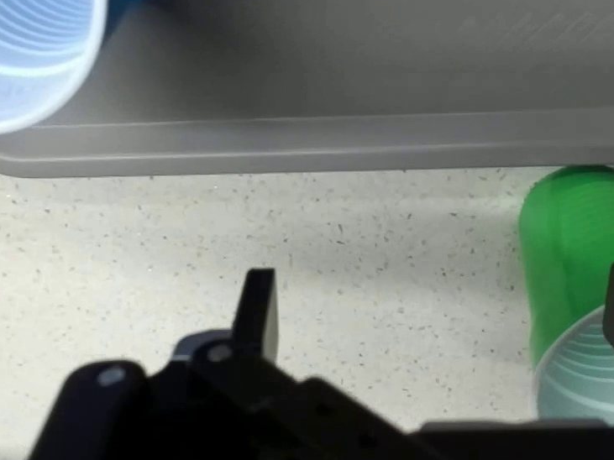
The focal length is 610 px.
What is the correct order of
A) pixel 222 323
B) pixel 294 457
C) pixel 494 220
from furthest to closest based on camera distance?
pixel 222 323
pixel 494 220
pixel 294 457

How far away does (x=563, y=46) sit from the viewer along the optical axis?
0.826ft

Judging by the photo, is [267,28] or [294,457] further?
[267,28]

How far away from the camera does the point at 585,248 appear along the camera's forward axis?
216 mm

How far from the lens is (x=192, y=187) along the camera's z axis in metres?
0.312

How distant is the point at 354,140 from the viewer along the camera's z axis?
274 millimetres

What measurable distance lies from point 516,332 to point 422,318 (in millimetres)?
52

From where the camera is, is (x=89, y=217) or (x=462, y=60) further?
(x=89, y=217)

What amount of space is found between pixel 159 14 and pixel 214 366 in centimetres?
20.0

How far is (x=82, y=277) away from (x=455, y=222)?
0.208m

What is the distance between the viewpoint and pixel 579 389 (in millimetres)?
220

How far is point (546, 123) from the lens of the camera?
265mm

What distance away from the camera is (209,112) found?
28.6cm

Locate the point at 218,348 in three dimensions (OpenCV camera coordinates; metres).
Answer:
(-0.016, 0.022, 0.115)

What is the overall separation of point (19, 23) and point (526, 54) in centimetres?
19.5

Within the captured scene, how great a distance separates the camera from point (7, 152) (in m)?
0.296

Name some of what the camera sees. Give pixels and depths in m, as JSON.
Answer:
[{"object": "tray", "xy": [287, 145], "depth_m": 0.278}]

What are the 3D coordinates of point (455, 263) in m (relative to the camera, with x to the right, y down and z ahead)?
(0.077, 0.018, 0.317)
